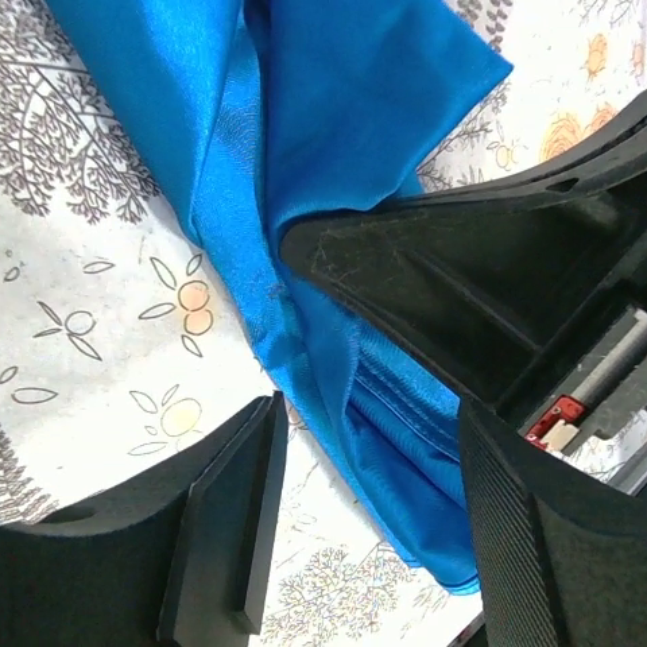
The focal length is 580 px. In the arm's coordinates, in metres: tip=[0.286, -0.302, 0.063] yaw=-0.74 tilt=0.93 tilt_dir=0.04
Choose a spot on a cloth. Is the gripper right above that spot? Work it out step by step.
Cloth: pixel (287, 100)
Spot straight below the gripper: (260, 358)
Error right in the image ≈ 0.005 m
Error up in the image ≈ 0.076 m
Image right, in the arm's axes = (cos(yaw), sin(yaw)) = (cos(-0.74), sin(-0.74)) = (0.738, -0.674)
Image up, in the arm's axes = (-sin(yaw), cos(yaw)) = (0.674, 0.738)
Move = error right * image right + error up * image up = 0.005 * (0.738, -0.674) + 0.076 * (0.674, 0.738) = (0.055, 0.053) m
New position = tip + move = (0.286, -0.302) + (0.055, 0.053) = (0.341, -0.249) m
Length of the move = sqrt(0.055^2 + 0.053^2) = 0.076 m
Lined up (within 0.02 m)? 0.076 >= 0.02, so no
